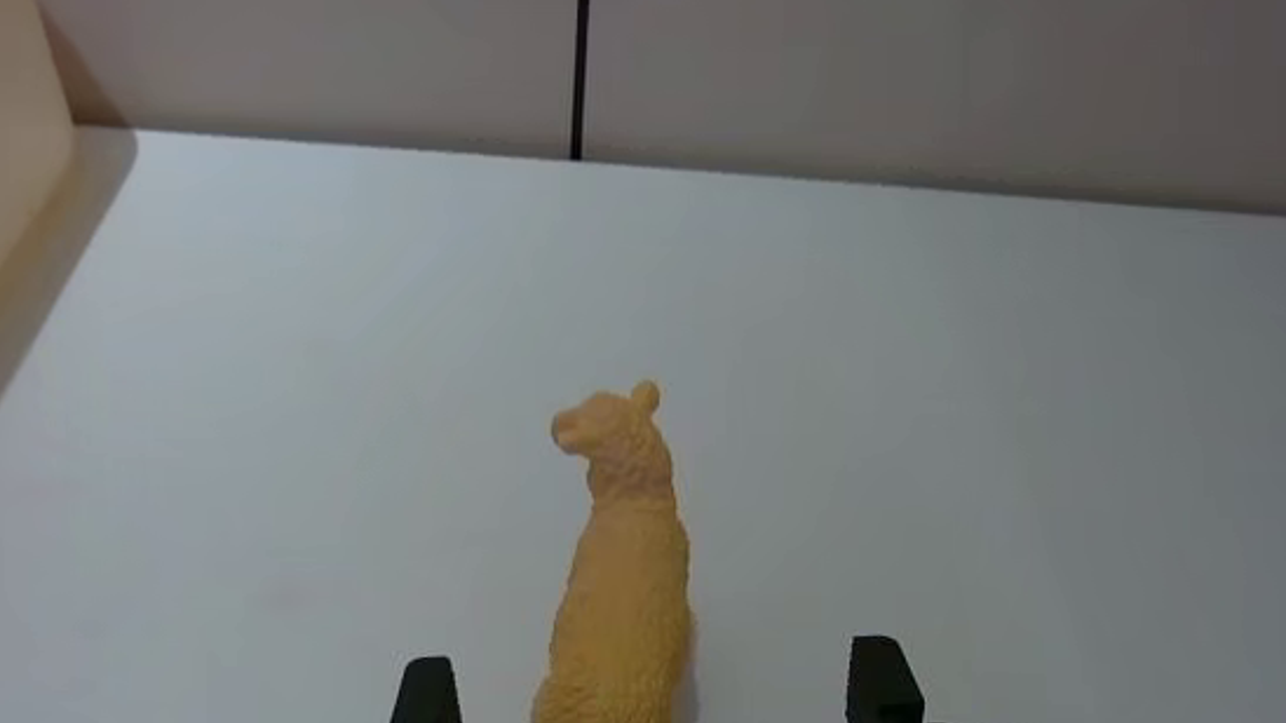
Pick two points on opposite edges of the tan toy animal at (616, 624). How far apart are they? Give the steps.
True size ≈ 2.7 cm
Opposite edges: (554, 620), (692, 629)
Size in pixels = √((692 − 554)² + (629 − 620)²) = 138 px
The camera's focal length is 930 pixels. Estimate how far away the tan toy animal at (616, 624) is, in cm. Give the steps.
Depth = focal length × true size ÷ size in pixels = 930 × 2.7 ÷ 138 = 18.2 cm
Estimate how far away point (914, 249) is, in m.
0.36
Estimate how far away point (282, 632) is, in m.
0.23
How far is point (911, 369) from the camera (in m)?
0.31
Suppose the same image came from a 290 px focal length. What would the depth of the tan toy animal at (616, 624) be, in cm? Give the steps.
Depth = focal length × true size ÷ size in pixels = 290 × 2.7 ÷ 138 = 5.7 cm
